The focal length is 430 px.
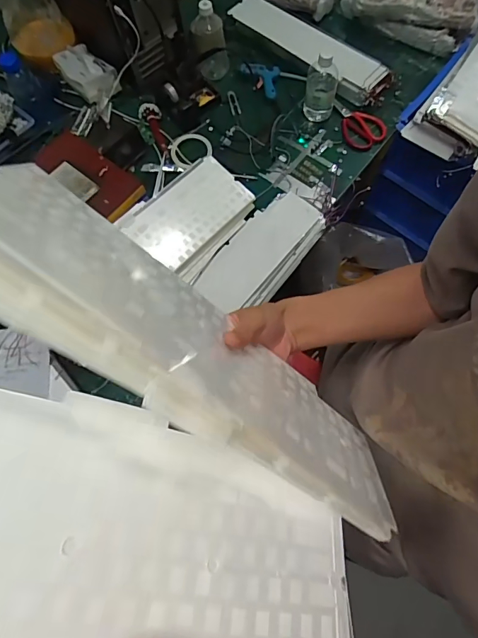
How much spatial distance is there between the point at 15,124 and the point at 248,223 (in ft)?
2.036

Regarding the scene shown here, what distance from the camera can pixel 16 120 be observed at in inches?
40.00

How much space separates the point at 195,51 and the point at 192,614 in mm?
1191

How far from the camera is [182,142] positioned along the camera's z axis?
3.281 feet

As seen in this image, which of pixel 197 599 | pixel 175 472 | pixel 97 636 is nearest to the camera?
pixel 97 636

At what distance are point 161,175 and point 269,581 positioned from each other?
85.5 cm

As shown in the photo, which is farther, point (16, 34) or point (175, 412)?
point (16, 34)

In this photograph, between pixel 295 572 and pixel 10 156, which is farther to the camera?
pixel 10 156

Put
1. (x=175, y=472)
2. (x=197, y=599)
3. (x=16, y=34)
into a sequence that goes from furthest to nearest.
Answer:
(x=16, y=34)
(x=175, y=472)
(x=197, y=599)

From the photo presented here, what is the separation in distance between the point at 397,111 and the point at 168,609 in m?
1.081

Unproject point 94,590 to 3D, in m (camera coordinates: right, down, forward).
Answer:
(-0.083, 0.156, 0.275)

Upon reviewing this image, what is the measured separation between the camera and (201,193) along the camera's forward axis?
86.4 centimetres

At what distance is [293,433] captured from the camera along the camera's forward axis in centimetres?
36.7

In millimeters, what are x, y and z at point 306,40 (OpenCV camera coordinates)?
(172, -716, 1018)

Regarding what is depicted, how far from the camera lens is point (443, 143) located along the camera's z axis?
2.804 feet

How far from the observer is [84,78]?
3.231 ft

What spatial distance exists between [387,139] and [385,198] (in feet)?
0.889

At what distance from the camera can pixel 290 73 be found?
1.028 metres

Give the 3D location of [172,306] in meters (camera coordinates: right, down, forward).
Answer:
(-0.057, -0.012, 0.375)

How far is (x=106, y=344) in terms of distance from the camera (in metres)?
0.295

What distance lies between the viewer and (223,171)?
88.9 cm

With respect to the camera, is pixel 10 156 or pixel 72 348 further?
pixel 10 156

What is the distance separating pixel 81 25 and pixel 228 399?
1.080 metres
